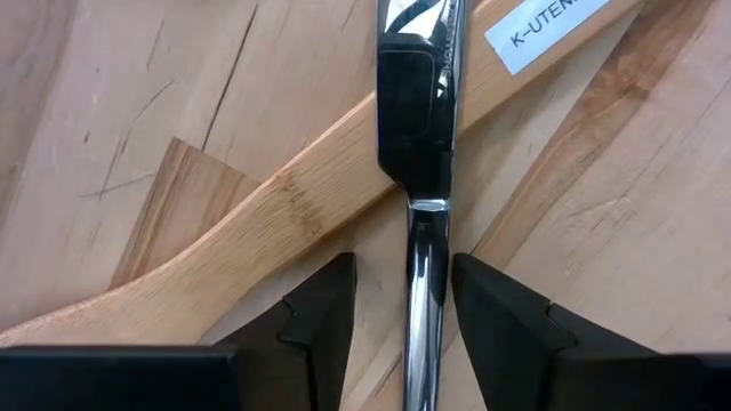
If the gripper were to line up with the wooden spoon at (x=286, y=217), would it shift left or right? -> Hmm, left.
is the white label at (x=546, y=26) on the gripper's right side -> Yes
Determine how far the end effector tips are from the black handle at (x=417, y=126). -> roughly 4.5cm
